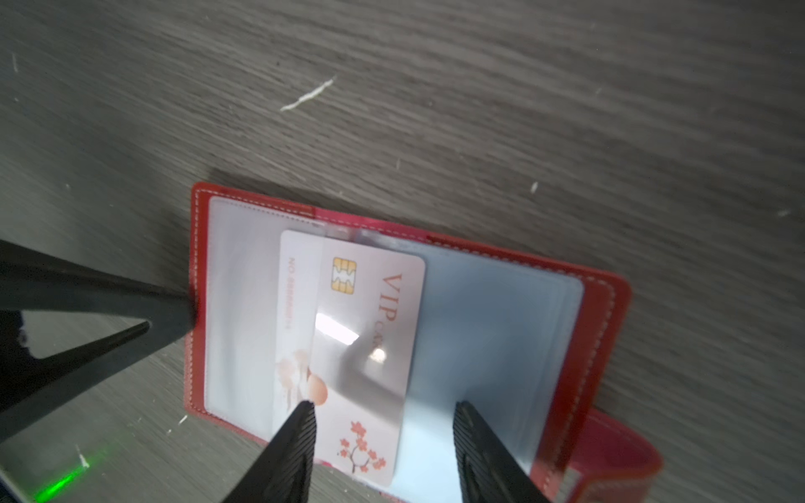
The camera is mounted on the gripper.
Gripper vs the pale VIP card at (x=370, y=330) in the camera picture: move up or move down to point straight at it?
up
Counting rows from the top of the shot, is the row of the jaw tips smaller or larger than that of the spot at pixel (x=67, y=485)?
smaller
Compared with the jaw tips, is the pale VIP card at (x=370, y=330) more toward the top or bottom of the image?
top
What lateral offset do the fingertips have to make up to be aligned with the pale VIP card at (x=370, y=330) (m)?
left by 0.009 m
